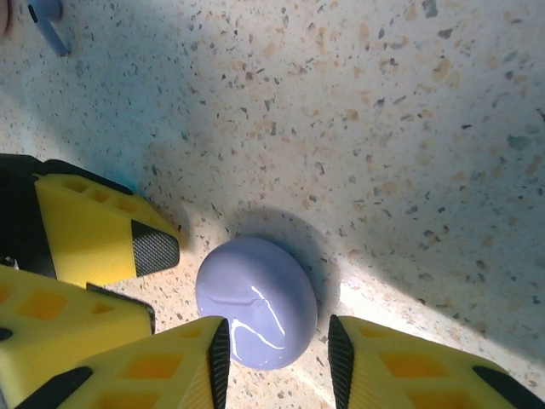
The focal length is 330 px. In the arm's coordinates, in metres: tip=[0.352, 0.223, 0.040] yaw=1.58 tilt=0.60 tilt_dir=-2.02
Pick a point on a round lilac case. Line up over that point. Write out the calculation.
Round lilac case: pixel (252, 285)
Going straight down, the gripper lands at: (304, 307)
Gap right in the picture ≈ -0.017 m
Gap up in the picture ≈ 0.006 m
Picture right, in the arm's axes = (cos(yaw), sin(yaw)) = (cos(1.58), sin(1.58)) = (-0.009, 1.000)
Picture up, in the arm's axes = (-sin(yaw), cos(yaw)) = (-1.000, -0.009)
Move = gap right × picture right + gap up × picture up = -0.017 × (-0.009, 1.000) + 0.006 × (-1.000, -0.009) = (-0.006, -0.017) m
Goal = tip + move = (0.352, 0.223) + (-0.006, -0.017) = (0.346, 0.206) m
Length of the move = √((-0.006)² + (-0.017)²) = 0.018 m
Lined up before the move (within 0.02 m)? 0.018 < 0.02, so yes
